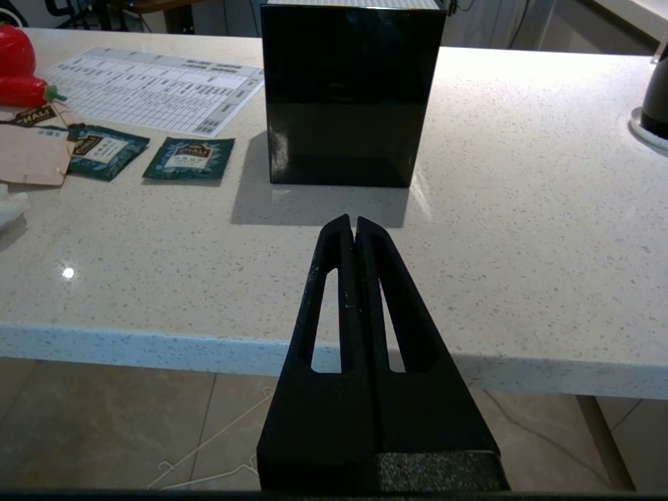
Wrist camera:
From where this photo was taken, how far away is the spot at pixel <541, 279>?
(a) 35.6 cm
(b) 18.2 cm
a
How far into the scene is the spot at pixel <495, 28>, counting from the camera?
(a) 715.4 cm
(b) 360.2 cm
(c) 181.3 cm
c
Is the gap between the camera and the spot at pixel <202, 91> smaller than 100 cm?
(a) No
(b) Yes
b
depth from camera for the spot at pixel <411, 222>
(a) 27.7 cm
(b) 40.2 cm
b
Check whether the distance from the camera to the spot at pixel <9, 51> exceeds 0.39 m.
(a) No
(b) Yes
b
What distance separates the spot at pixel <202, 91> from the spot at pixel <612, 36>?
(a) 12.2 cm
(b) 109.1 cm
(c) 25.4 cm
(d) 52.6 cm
b
